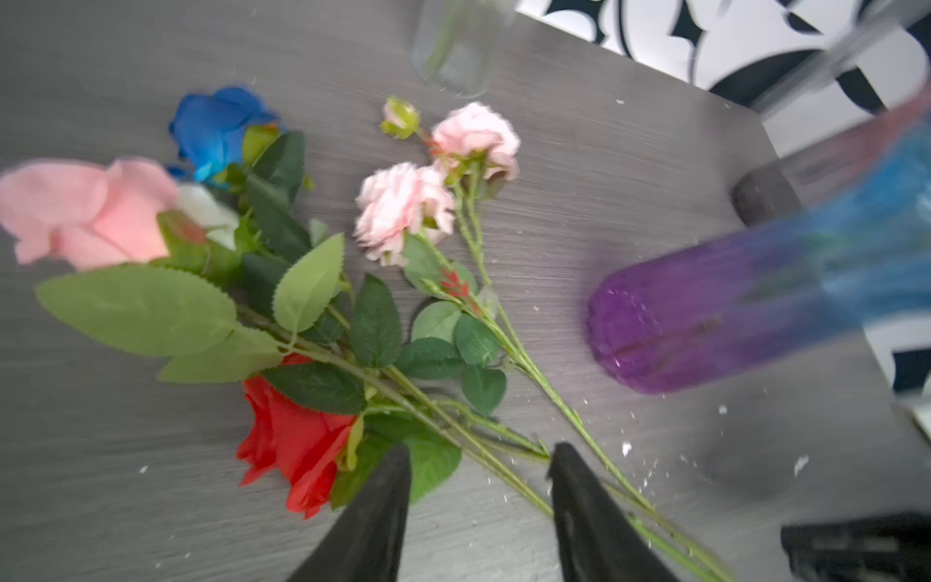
> A hand sweeping in sideways from the right side of the frame would come level with which one first, the peach rose seen at (405,201) or the green leaf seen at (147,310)?
the peach rose
> Suppose the camera were aimed squarely at the peach rose seen at (405,201). Which way, right or left, should it pan to center the green leaf?
left
> In top-left-origin pixel coordinates, is the y of the peach rose seen at (405,201) minus the y of the green leaf negative or positive?
negative
> Is it correct to say that the green leaf sits nearer to the camera than the peach rose seen at (405,201)?
yes
